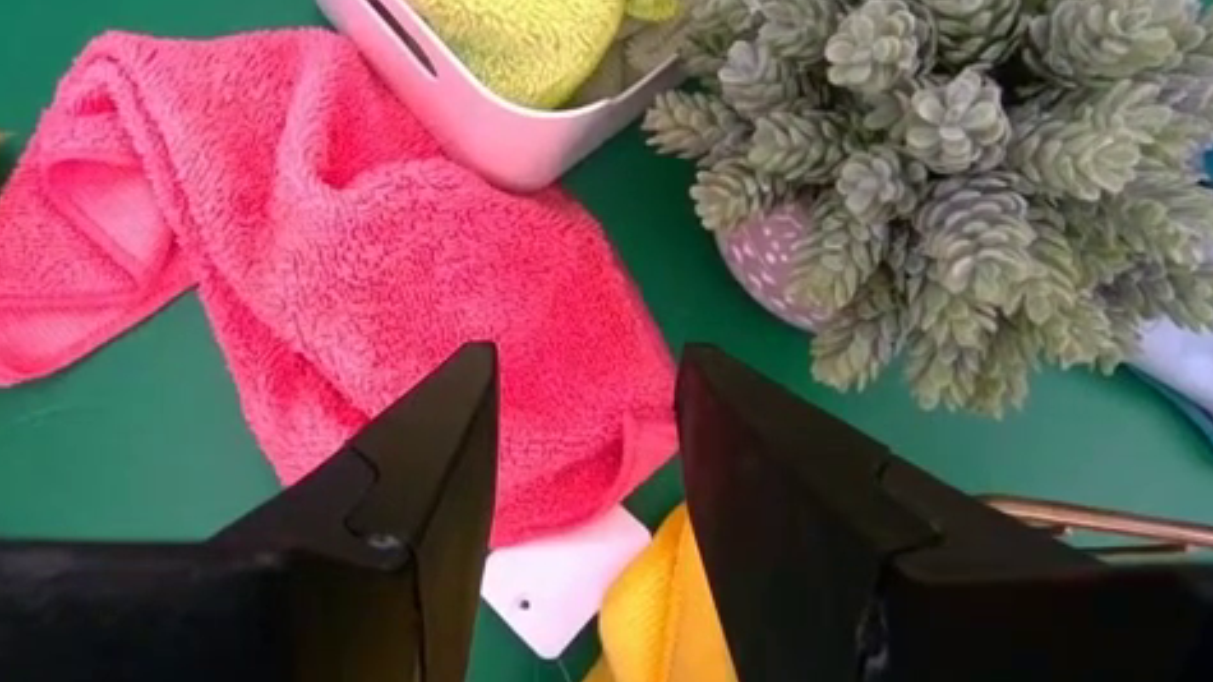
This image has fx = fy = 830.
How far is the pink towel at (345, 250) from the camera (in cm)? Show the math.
True span ~ 12.2 cm
Edge pixels: (274, 467), (395, 100)
Span in the image = sqrt((395 - 274)**2 + (467 - 100)**2) = 386 px
Distance = focal length * true span / span in the image = 830 * 12.2 / 386 = 26.2 cm
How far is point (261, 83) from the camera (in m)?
0.27
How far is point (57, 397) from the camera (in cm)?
26.0
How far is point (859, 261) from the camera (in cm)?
20.1
